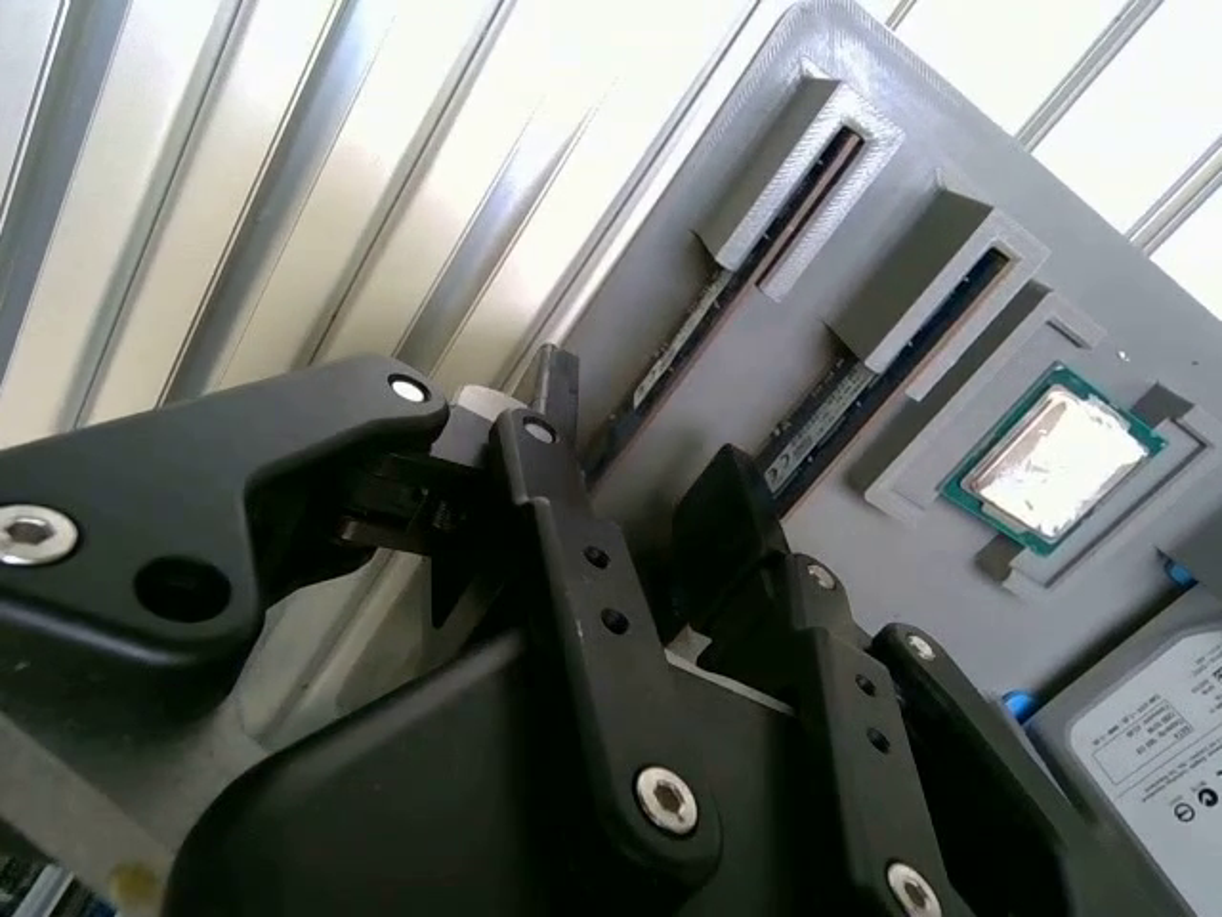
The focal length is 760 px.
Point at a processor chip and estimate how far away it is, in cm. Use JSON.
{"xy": [1058, 453], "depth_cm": 16.6}
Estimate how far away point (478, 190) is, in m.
0.154
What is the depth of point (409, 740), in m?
0.064
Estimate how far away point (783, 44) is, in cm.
14.0
